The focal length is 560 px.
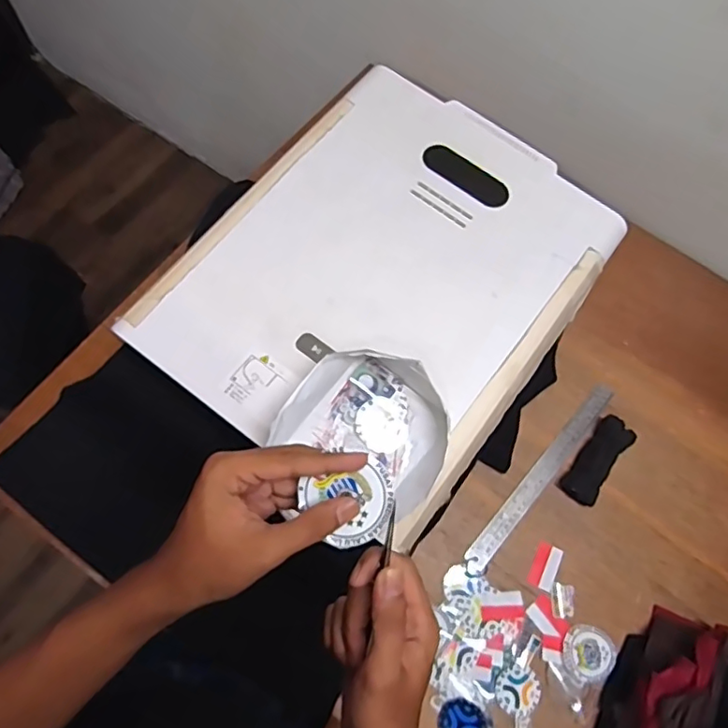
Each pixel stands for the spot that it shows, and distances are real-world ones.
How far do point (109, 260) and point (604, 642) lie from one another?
1670mm

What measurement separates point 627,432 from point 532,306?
10.03 inches

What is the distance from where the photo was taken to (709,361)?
0.840 m

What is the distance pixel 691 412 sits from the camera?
816 millimetres

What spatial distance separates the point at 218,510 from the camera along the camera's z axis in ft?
1.136

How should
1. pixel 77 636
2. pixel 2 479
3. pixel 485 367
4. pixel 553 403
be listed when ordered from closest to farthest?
pixel 77 636
pixel 485 367
pixel 2 479
pixel 553 403

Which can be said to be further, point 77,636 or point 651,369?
point 651,369

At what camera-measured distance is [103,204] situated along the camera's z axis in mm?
1782

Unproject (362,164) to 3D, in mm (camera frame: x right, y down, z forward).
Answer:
(-2, -254, 709)

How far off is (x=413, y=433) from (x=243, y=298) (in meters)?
0.247

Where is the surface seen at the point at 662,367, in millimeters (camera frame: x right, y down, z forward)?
(448, 5, 840)

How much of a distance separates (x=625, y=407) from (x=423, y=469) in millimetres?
394

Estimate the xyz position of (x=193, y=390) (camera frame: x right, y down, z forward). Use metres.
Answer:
(-0.184, 0.029, 0.601)

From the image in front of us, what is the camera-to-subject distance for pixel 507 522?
73.9cm

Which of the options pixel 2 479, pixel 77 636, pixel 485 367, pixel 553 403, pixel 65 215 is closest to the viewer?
pixel 77 636

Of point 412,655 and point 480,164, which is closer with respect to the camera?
point 412,655

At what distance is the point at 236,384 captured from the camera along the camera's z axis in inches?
23.77

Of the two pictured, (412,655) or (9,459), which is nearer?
(412,655)

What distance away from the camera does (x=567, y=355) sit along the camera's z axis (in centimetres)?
83.9

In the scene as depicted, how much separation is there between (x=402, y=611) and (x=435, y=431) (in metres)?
0.257

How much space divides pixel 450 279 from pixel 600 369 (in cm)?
31.9

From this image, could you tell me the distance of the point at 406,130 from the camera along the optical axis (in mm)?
733

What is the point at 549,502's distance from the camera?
0.756 metres
